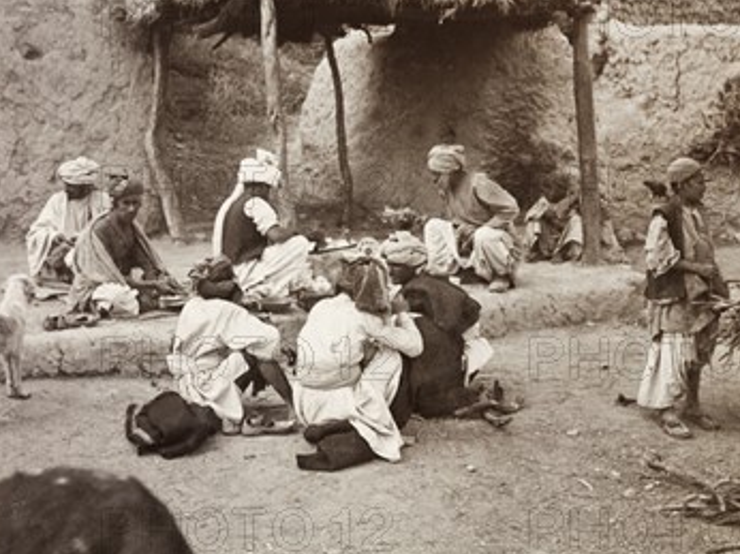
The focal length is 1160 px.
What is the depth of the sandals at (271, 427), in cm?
567.2
